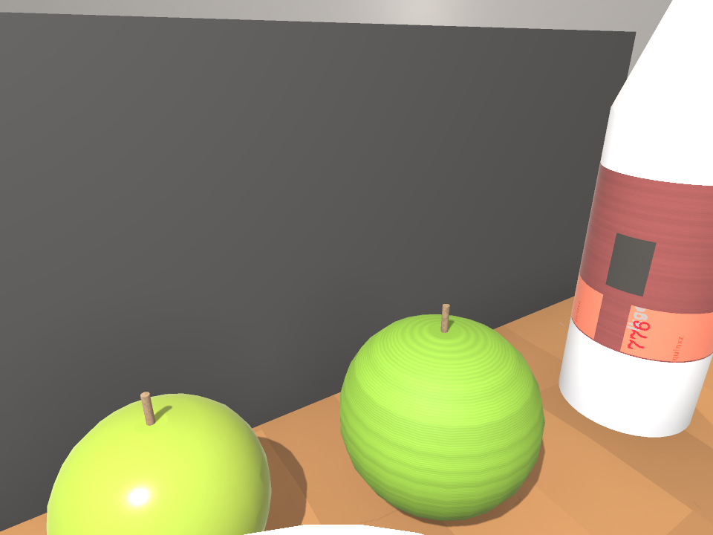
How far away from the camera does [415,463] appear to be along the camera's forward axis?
153 millimetres

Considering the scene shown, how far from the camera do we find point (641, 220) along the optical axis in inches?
7.56

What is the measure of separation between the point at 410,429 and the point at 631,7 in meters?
2.70

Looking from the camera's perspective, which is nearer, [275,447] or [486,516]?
[486,516]

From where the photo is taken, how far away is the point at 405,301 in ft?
0.84

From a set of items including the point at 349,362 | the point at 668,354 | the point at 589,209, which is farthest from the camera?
the point at 589,209

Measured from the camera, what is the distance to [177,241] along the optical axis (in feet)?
0.59

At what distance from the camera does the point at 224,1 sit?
2406mm

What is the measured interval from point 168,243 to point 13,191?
0.160 ft

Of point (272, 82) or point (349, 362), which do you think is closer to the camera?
point (272, 82)

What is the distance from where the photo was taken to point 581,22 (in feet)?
7.45

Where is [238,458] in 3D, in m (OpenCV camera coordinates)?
(-0.035, 0.056, 0.146)

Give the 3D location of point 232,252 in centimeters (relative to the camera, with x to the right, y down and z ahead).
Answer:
(-4.9, -0.6, 19.4)

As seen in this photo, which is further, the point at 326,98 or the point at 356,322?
the point at 356,322

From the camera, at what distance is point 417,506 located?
0.526 ft

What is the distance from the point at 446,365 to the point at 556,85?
18.6cm

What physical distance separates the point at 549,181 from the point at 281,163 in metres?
0.17

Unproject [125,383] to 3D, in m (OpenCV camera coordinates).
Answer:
(-0.088, 0.044, 0.187)

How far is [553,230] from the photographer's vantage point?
0.31 meters

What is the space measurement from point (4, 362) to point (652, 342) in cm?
24.2

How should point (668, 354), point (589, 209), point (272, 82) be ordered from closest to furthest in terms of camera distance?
1. point (272, 82)
2. point (668, 354)
3. point (589, 209)

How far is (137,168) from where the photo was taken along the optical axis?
16.5 cm

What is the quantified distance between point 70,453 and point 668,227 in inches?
8.62
